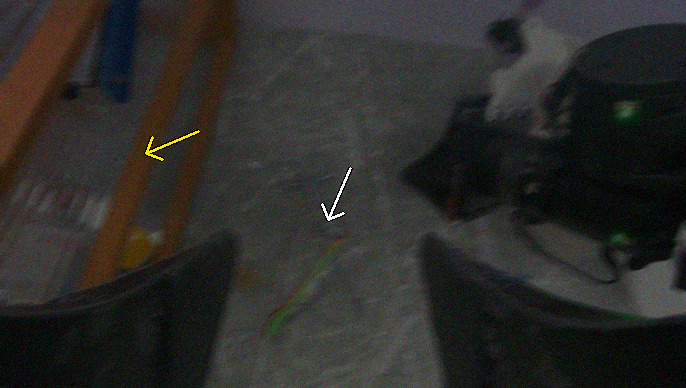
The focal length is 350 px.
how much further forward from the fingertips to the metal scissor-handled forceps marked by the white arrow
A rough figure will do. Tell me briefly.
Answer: About 20 centimeters.
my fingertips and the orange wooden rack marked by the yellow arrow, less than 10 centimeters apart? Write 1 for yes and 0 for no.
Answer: 0
